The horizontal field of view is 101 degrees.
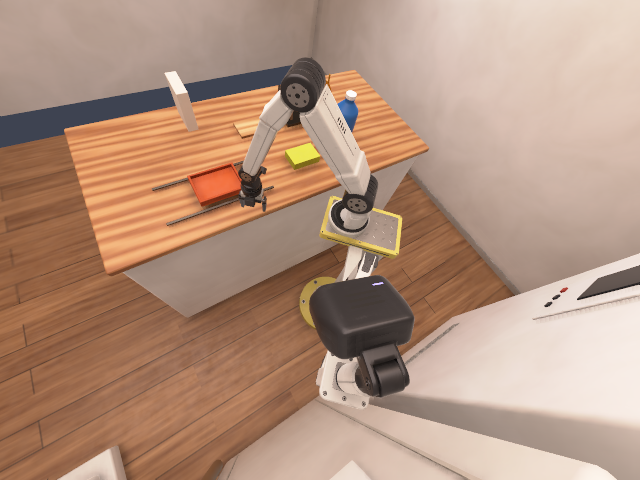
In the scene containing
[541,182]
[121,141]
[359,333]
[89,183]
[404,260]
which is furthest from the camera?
[404,260]

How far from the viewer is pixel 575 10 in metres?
1.21

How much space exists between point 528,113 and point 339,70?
1.87 meters

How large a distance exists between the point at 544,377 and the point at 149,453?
5.505 feet

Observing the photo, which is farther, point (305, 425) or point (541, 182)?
point (541, 182)

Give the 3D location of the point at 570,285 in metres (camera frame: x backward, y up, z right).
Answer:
(-0.992, -0.172, 0.948)

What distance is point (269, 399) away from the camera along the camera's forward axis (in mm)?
1464

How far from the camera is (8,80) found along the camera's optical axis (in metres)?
1.91

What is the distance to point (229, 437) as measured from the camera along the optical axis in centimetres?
136.0

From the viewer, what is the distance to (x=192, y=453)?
1308 mm

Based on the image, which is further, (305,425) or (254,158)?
(305,425)

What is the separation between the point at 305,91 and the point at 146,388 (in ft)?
5.46

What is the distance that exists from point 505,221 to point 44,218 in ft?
10.33

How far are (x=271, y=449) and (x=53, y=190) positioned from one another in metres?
2.20

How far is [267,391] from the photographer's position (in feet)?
4.86

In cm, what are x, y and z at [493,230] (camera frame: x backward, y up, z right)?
(-197.8, 7.2, 130.9)

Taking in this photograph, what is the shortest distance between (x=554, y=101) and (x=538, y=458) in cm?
179.2

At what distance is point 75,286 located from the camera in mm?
1574

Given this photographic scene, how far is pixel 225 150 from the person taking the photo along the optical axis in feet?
3.75

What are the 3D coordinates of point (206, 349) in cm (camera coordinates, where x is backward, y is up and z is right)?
(-152.9, -63.9, -66.2)

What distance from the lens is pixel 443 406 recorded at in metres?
0.80

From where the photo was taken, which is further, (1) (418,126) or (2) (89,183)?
(1) (418,126)

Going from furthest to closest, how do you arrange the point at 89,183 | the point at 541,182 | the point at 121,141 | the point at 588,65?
the point at 541,182
the point at 588,65
the point at 121,141
the point at 89,183
